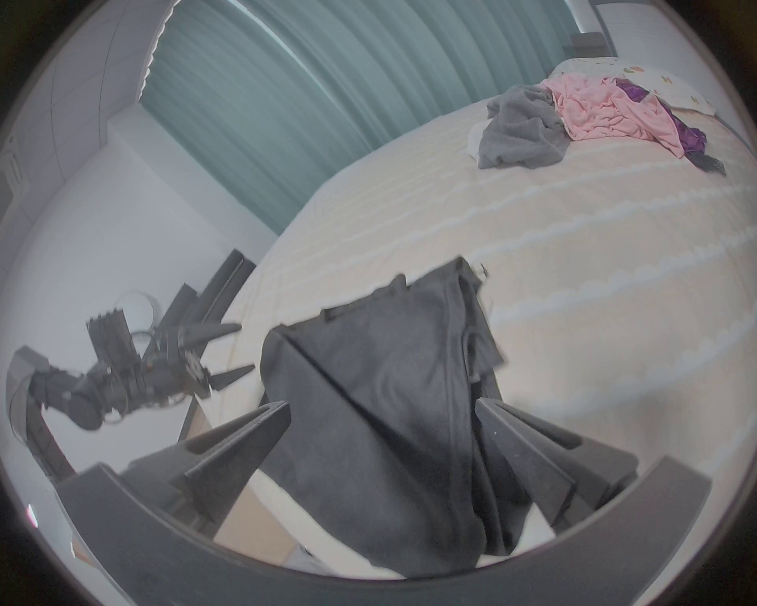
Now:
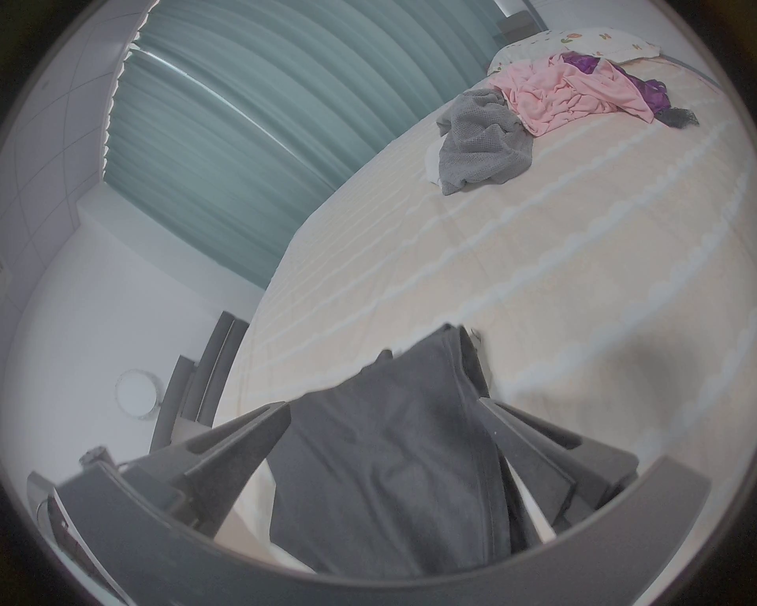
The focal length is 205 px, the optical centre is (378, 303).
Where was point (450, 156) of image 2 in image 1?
[493, 135]
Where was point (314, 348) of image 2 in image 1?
[328, 277]
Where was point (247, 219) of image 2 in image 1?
[276, 163]
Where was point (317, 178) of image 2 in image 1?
[356, 136]
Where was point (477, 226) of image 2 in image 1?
[502, 195]
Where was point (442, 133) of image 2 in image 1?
[490, 116]
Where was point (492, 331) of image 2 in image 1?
[498, 272]
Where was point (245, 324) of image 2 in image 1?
[252, 265]
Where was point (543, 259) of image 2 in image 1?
[552, 227]
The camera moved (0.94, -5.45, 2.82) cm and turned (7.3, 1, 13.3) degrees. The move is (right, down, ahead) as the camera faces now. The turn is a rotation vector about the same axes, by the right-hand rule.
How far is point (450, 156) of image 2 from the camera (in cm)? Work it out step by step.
In image 1: (493, 135)
Lens distortion: too large to triangulate
Estimated depth ≈ 25.9 cm
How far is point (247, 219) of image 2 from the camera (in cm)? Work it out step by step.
In image 1: (276, 163)
Lens distortion: too large to triangulate
Estimated depth ≈ 168.2 cm
